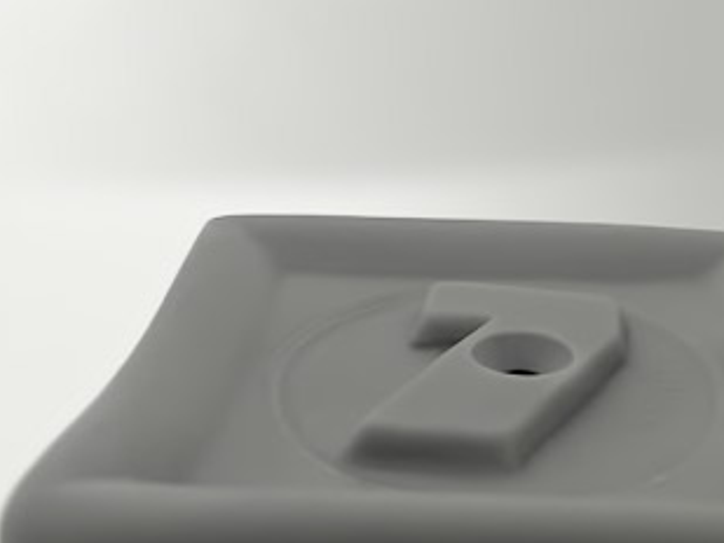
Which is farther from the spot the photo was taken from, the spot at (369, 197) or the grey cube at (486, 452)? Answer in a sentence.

Of the spot at (369, 197) and the grey cube at (486, 452), the one farther from the camera is the spot at (369, 197).

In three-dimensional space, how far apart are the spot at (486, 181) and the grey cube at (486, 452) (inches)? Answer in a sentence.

The spot at (486, 181) and the grey cube at (486, 452) are 6.2 in apart.

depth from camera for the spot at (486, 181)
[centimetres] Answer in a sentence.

Looking through the camera, the spot at (486, 181) is about 23.3 cm away.

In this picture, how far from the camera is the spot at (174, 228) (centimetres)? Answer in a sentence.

From where the picture was taken, the spot at (174, 228) is about 24.5 cm away.

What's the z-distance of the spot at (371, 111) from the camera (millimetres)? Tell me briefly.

The spot at (371, 111) is at a depth of 231 mm.

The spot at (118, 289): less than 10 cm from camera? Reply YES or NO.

NO

